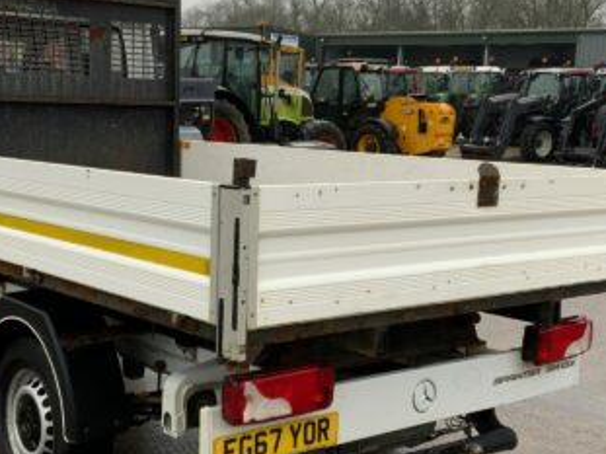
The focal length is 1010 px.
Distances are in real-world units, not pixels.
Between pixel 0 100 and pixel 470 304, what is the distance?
3459 millimetres

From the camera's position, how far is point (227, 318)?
111 inches

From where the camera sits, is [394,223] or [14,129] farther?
[14,129]

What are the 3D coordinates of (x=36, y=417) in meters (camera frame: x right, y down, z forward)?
(-1.09, 0.78, 4.07)

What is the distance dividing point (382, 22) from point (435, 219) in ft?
241

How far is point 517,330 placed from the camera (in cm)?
733

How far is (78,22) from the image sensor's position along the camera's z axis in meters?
6.12

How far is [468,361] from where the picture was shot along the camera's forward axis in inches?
150

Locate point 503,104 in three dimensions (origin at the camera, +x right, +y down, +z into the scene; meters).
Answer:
(4.77, -2.93, 24.12)

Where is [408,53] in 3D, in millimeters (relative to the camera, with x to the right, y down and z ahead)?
(5880, -9729, 56469)

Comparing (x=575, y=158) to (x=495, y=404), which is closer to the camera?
(x=495, y=404)

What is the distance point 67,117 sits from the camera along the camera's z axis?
6094mm

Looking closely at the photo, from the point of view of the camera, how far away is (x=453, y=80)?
31.3m

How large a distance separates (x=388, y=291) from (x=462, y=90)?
2867 cm

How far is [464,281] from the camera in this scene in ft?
11.2

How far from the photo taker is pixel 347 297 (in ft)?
10.0

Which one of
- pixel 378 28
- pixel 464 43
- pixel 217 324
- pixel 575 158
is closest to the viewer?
pixel 217 324

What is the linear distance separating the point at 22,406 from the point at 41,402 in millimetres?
203

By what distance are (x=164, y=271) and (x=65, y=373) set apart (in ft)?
3.00

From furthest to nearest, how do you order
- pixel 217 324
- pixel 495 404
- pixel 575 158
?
1. pixel 575 158
2. pixel 495 404
3. pixel 217 324

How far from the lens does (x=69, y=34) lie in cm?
610

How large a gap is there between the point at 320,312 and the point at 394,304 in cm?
30
